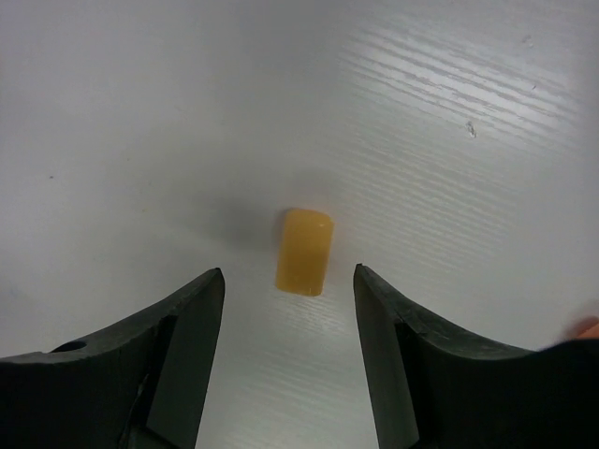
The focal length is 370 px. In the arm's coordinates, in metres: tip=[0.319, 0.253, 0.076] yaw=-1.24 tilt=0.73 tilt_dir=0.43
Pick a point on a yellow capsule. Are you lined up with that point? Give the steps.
Yellow capsule: pixel (304, 250)
Spot straight below the gripper: (296, 258)
Offset right in the image ~ 0.005 m
Offset up in the image ~ 0.005 m
Image right, in the arm's axes = (cos(yaw), sin(yaw)) = (cos(-1.24), sin(-1.24)) = (0.325, -0.946)
Image up, in the arm's axes = (-sin(yaw), cos(yaw)) = (0.946, 0.325)
Move = offset right * image right + offset up * image up = 0.005 * (0.325, -0.946) + 0.005 * (0.946, 0.325) = (0.006, -0.003) m
New position = tip + move = (0.319, 0.253) + (0.006, -0.003) = (0.325, 0.250) m
Distance to move = sqrt(0.006**2 + (-0.003)**2) = 0.007 m
Lined up (within 0.02 m)? 0.007 < 0.02, so yes
